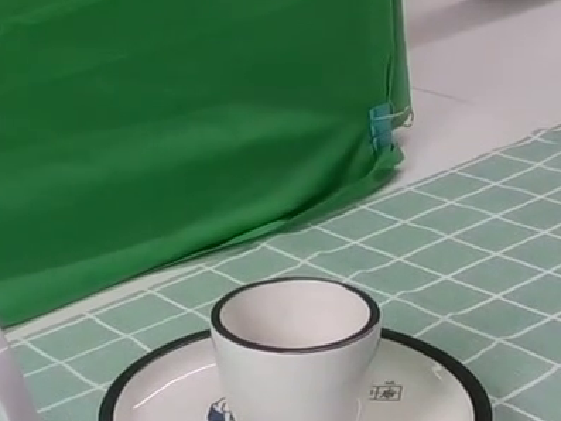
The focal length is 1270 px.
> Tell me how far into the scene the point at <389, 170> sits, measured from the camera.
about 983 millimetres
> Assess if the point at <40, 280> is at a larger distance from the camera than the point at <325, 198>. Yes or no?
no
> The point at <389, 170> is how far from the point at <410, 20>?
about 493 millimetres
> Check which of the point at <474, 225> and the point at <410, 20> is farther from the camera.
the point at <410, 20>
